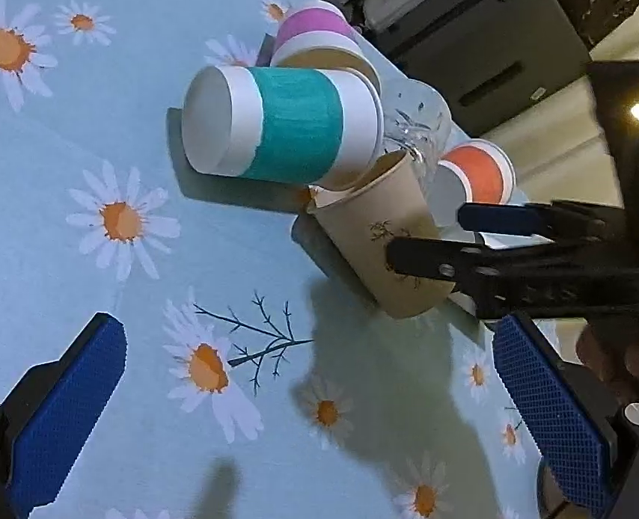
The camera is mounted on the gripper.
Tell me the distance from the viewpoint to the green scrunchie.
I can't answer that: there isn't a green scrunchie in the photo.
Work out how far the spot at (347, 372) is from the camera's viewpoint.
Depth: 26.3 cm.
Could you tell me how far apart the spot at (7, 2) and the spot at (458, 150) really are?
Around 35.9 cm.
